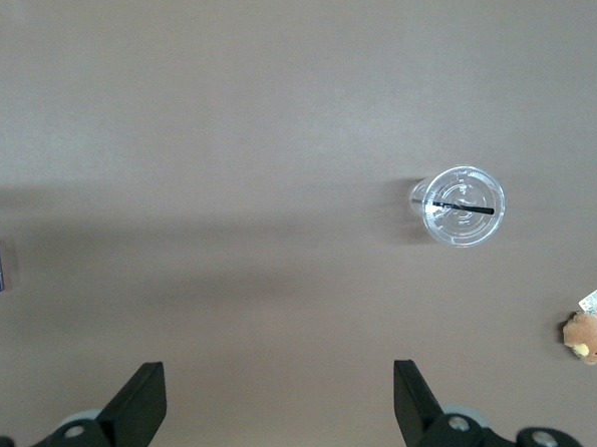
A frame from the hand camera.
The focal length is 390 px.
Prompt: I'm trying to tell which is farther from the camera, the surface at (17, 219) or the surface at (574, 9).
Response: The surface at (17, 219) sits farther back.

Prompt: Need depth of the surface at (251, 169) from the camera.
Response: About 598mm from the camera.

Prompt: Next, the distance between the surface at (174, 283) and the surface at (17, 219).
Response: I'd say 273mm.

